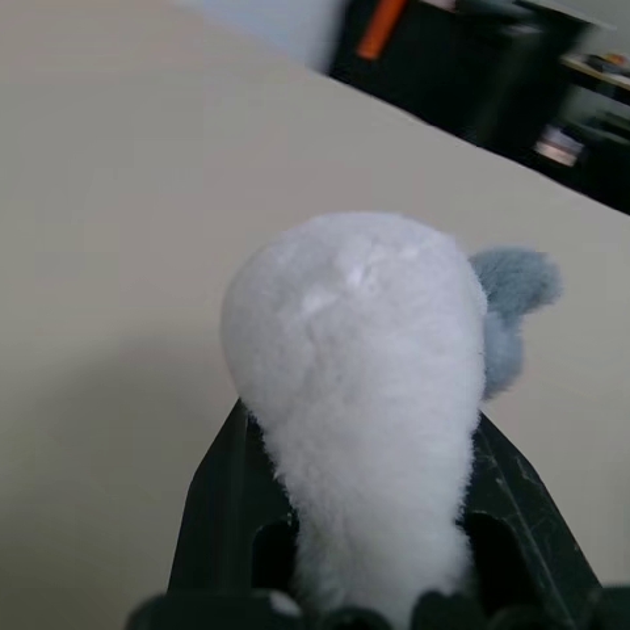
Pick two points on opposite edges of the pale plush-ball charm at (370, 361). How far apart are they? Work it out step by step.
Real span ≈ 5.2 cm
Endpoints: (299, 591), (414, 221)
Span in pixels = sqrt((414 - 299)^2 + (591 - 221)^2) = 387 px
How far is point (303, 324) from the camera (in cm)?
6.7
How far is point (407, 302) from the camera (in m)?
0.07
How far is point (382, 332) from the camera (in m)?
0.06
